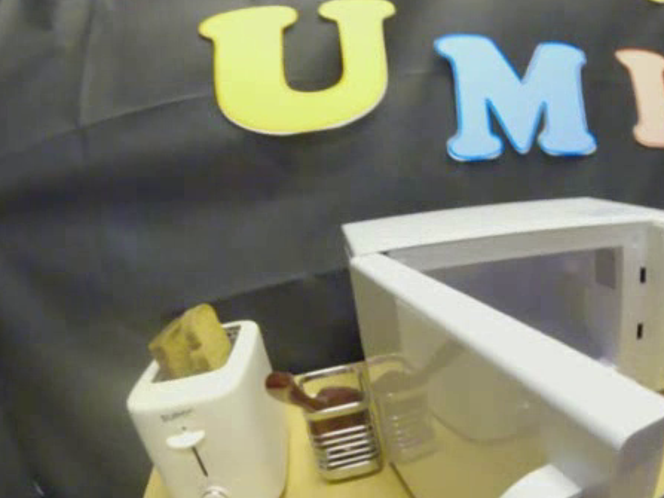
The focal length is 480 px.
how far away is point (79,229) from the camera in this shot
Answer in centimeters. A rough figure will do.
Estimated at 72 cm.
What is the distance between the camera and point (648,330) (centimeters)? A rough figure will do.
Somewhere near 50 cm.
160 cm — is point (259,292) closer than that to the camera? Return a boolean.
true
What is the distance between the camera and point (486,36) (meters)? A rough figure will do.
The depth is 0.85 m.
